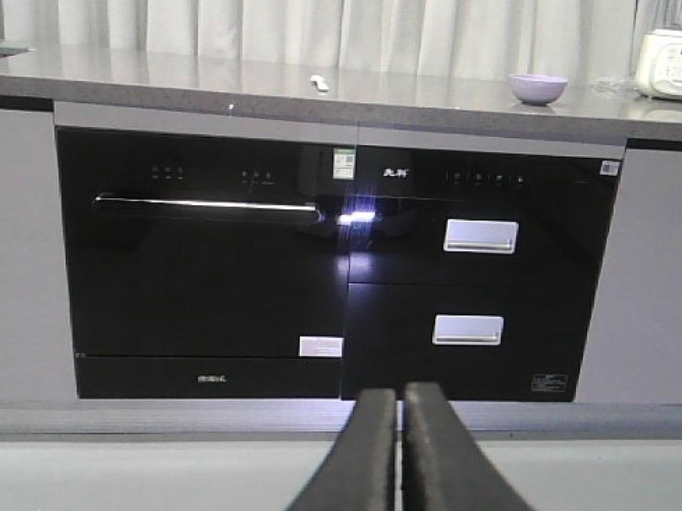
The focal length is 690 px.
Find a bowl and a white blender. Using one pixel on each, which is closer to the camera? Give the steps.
Bowl: at (532, 88), depth: about 151.0 cm
White blender: at (681, 46), depth: about 178.9 cm
Comparison: 151.0 < 178.9
Answer: bowl
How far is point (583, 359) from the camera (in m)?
1.687
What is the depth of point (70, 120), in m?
1.329
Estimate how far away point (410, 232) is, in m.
1.507
